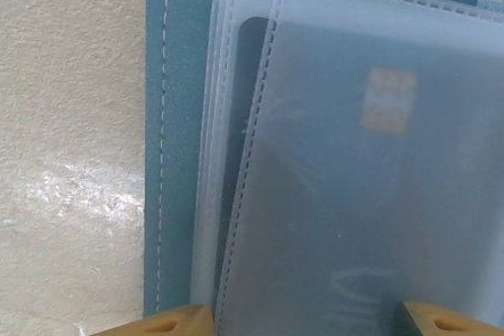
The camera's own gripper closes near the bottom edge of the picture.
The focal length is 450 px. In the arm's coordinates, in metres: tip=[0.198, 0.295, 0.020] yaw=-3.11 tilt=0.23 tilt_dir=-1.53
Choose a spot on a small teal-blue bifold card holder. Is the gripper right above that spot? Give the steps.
Small teal-blue bifold card holder: pixel (175, 120)
Going straight down, the gripper lands at: (306, 316)
Error right in the picture ≈ -0.026 m
Error up in the picture ≈ 0.043 m
Picture right, in the arm's axes = (cos(yaw), sin(yaw)) = (cos(-3.11), sin(-3.11)) = (-1.000, -0.032)
Picture up, in the arm's axes = (-sin(yaw), cos(yaw)) = (0.032, -1.000)
Move = error right × picture right + error up × picture up = -0.026 × (-1.000, -0.032) + 0.043 × (0.032, -1.000) = (0.027, -0.042) m
New position = tip + move = (0.198, 0.295) + (0.027, -0.042) = (0.225, 0.253) m
Distance to move = √(0.027² + (-0.042)²) = 0.050 m
Lined up (within 0.02 m)? 0.050 ≥ 0.02, so no
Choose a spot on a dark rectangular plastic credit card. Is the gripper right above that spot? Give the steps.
Dark rectangular plastic credit card: pixel (397, 235)
Going straight down, the gripper lands at: (306, 316)
Error right in the picture ≈ 0.020 m
Error up in the picture ≈ 0.018 m
Picture right, in the arm's axes = (cos(yaw), sin(yaw)) = (cos(-3.11), sin(-3.11)) = (-1.000, -0.032)
Picture up, in the arm's axes = (-sin(yaw), cos(yaw)) = (0.032, -1.000)
Move = error right × picture right + error up × picture up = 0.020 × (-1.000, -0.032) + 0.018 × (0.032, -1.000) = (-0.019, -0.019) m
New position = tip + move = (0.198, 0.295) + (-0.019, -0.019) = (0.179, 0.276) m
Distance to move = √((-0.019)² + (-0.019)²) = 0.027 m
Lined up (within 0.02 m)? 0.027 ≥ 0.02, so no
